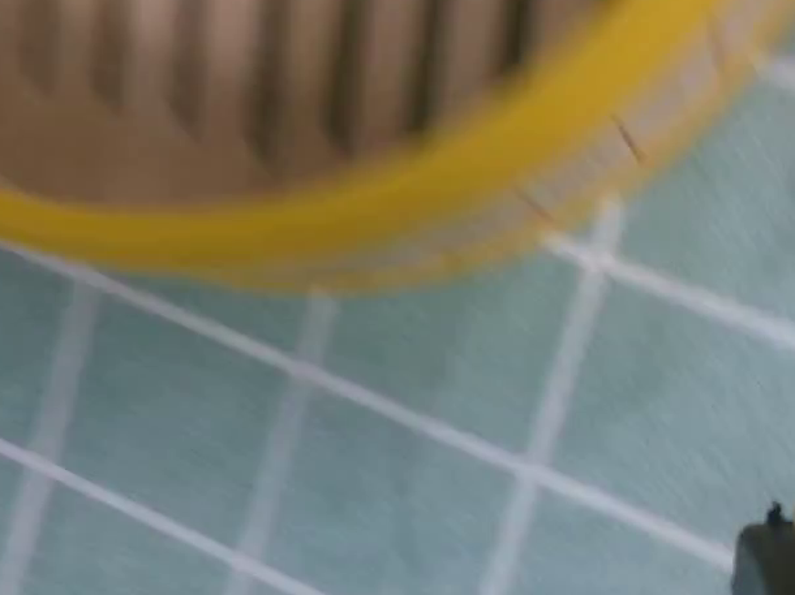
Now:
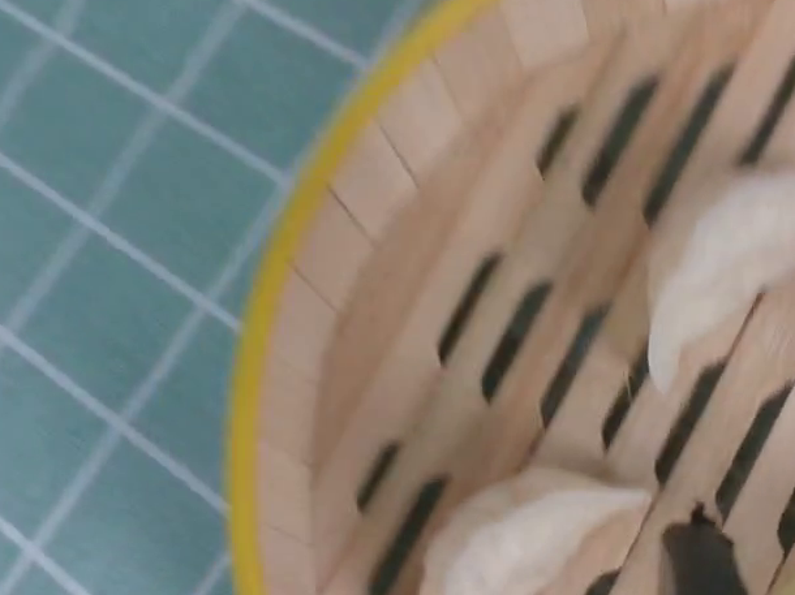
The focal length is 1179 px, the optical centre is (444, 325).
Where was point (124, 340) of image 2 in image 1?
out of view
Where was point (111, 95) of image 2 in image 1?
out of view
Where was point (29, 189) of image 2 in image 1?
out of view
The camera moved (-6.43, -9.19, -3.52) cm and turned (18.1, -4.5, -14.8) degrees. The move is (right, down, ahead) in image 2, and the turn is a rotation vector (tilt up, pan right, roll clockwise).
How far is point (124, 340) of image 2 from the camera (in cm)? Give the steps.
In image 1: out of view, so can't triangulate
Depth by eye ≈ 35.2 cm
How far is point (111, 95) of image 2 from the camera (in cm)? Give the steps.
In image 1: out of view, so can't triangulate
Depth by eye ≈ 38.2 cm
